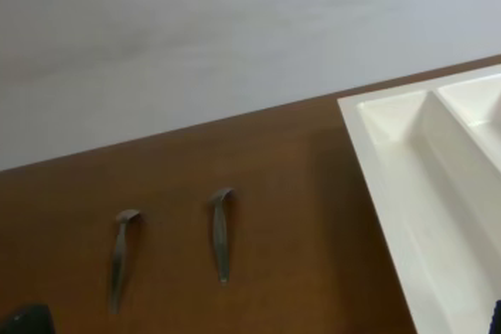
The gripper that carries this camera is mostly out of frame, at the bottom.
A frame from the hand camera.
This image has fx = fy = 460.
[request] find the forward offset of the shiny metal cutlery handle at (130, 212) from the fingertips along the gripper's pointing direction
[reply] 0.326 meters.
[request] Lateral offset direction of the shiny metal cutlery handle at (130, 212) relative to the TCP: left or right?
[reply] Left.
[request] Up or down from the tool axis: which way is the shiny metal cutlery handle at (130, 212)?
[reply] Down.
